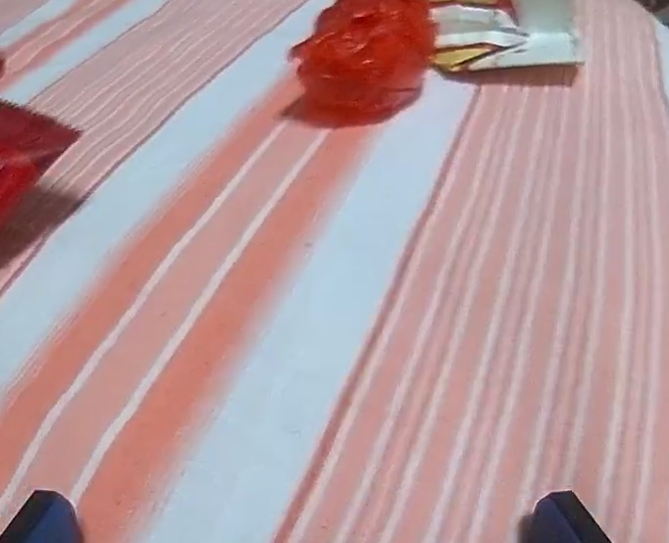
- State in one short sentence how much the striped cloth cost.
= I can't tell the cloth's price from a photo.
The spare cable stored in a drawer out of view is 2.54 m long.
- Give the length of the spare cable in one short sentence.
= The spare cable is 2.54 m long.
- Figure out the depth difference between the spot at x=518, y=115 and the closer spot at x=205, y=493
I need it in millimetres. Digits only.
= 96
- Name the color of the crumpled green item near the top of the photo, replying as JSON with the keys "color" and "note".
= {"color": "red", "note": "The crumpled item near the top is red, not green."}
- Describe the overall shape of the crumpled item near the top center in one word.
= Round
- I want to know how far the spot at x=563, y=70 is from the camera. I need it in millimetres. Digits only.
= 240
